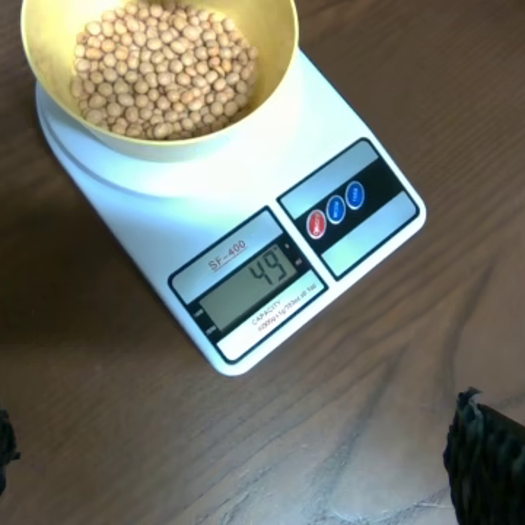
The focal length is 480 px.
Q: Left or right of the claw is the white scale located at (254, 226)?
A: Right, as far as I can tell.
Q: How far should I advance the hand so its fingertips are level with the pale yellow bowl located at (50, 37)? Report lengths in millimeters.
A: It's 162 millimeters.
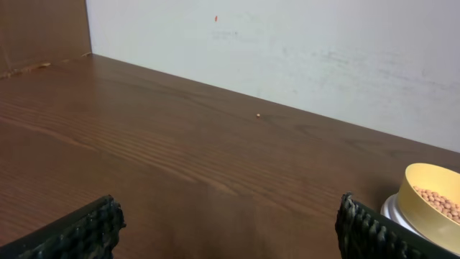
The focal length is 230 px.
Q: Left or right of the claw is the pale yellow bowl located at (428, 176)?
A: Right, as far as I can tell.
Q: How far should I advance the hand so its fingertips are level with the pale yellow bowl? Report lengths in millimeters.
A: It's 182 millimeters.
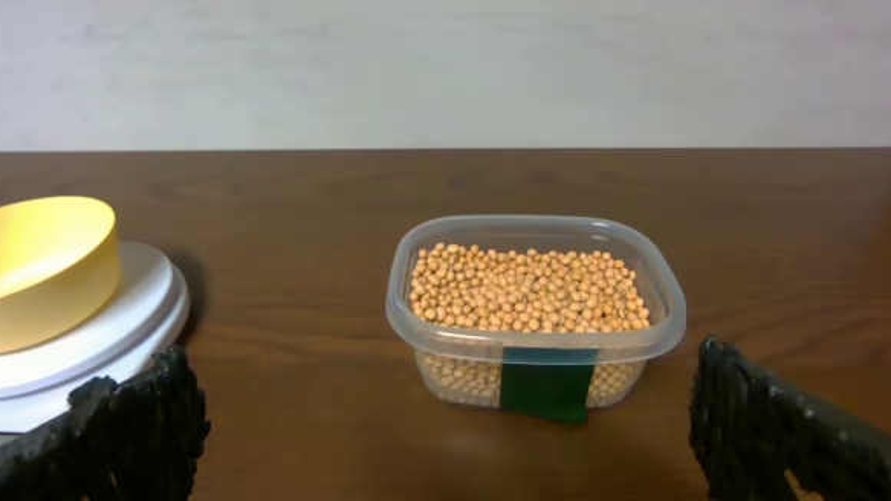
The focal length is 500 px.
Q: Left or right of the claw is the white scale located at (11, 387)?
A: Left, as far as I can tell.
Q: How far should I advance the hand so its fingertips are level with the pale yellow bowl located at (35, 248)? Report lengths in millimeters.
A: It's 223 millimeters.
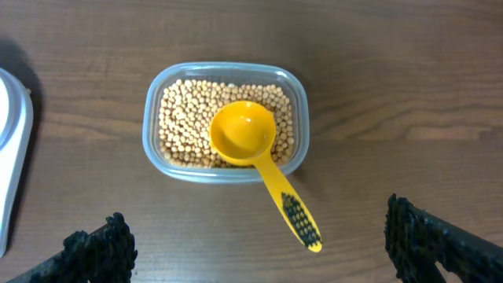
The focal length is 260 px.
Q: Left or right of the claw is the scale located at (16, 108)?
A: Left, as far as I can tell.
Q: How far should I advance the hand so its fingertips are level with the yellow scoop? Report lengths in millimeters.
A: It's 179 millimeters.
